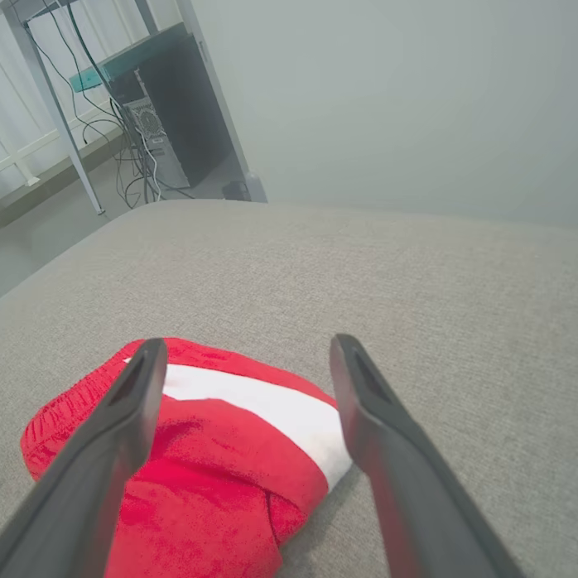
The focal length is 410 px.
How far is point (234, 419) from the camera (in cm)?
19.5
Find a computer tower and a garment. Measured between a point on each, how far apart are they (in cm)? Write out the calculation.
Computer tower: pixel (164, 92), depth ≈ 110.0 cm
Garment: pixel (248, 460), depth ≈ 18.2 cm
Difference in the image plane ≈ 62.6 cm
Depth difference = 110.0 - 18.2 = 91.8 cm
Total distance = √(difference in the image plane² + depth difference²) = √(62.6² + 91.8²) = 111.1 cm
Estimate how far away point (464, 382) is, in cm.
22.3
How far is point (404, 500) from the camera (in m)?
0.064
